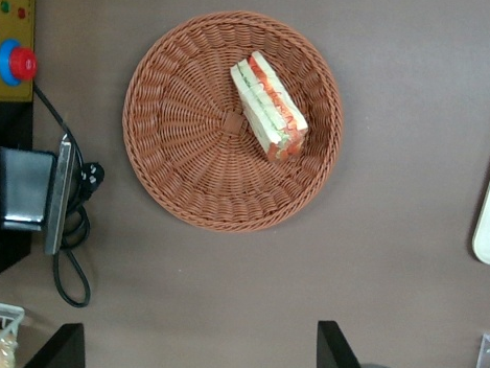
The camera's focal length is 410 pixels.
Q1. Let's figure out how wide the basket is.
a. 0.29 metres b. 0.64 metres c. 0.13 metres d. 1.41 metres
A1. a. 0.29 metres

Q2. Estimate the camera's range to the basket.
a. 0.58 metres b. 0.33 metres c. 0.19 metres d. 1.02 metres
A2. a. 0.58 metres

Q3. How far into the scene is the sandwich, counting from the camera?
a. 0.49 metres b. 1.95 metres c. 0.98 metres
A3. a. 0.49 metres

